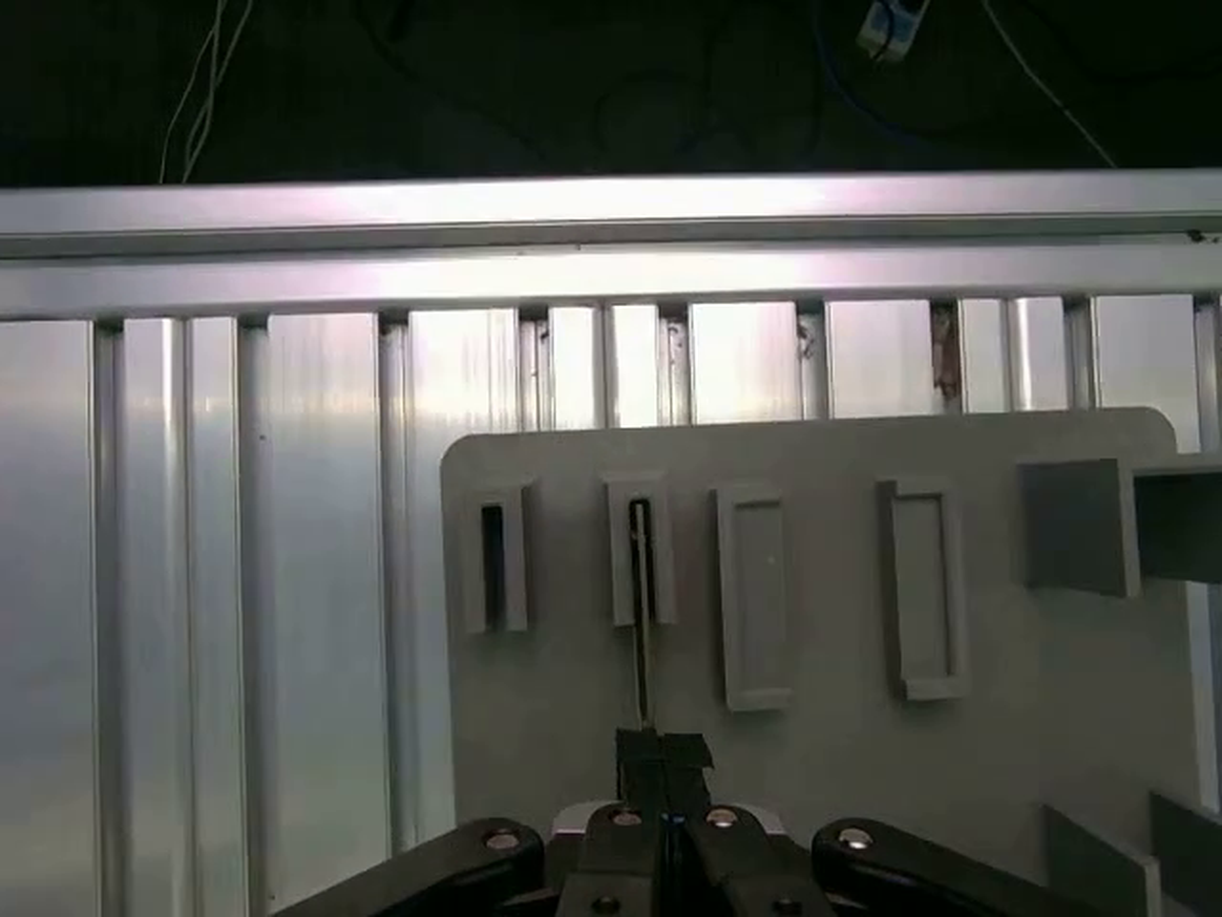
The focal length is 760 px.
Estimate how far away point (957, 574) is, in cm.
19.9
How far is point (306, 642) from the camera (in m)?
0.211
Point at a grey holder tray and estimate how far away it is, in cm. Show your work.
Position in the image: (867, 663)
Edge pixels: (453, 678), (1186, 649)
Span in pixels = √((1186 - 453)² + (678 - 649)²) = 734 px
Real span ≈ 20.6 cm
Depth = focal length × real span / span in pixels = 760 × 20.6 / 734 = 21.3 cm
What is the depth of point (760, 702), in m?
0.195
